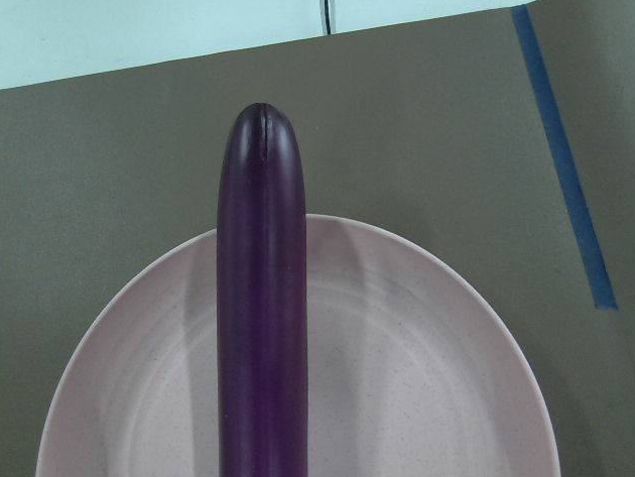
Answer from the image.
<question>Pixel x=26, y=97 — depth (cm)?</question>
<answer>32.9</answer>
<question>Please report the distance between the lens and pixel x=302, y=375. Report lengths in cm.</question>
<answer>20.3</answer>
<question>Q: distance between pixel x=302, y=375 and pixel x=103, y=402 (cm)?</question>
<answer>10.8</answer>
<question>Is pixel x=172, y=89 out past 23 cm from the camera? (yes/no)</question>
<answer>yes</answer>
